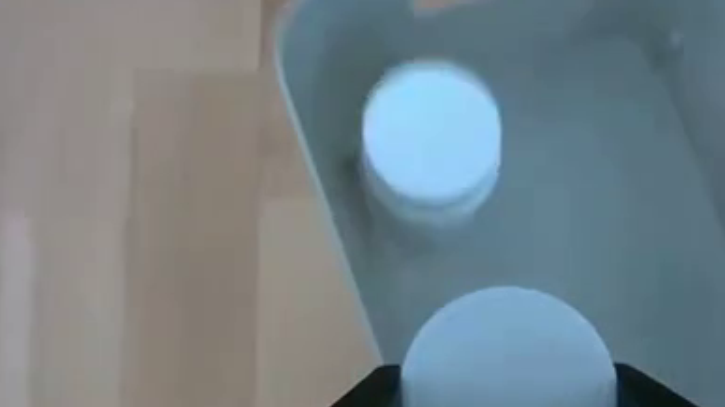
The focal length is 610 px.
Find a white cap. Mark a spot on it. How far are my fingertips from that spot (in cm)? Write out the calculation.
Where the fingertips would meet: at (506, 397), depth: about 11.0 cm
White cap: at (508, 368), depth: about 9.4 cm
Ahead = object depth - fingertip depth = 9.4 - 11.0 = -1.6 cm
Right of the fingertips: about -0.1 cm
Down from the fingertips: about -0.7 cm
Straight-line distance = sqrt(ahead^2 + right^2 + down^2) = sqrt((-1.6)^2 + (-0.1)^2 + (-0.7)^2) = 1.7 cm
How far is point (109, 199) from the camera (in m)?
0.224
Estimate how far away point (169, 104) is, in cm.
22.7
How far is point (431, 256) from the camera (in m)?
0.223
